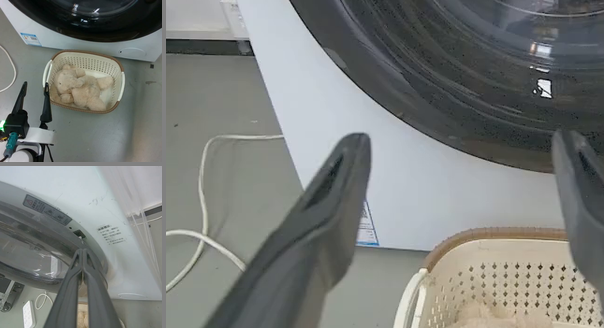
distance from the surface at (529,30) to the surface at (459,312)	0.32 metres
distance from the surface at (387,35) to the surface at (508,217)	0.27 metres
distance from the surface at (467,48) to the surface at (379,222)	0.29 metres
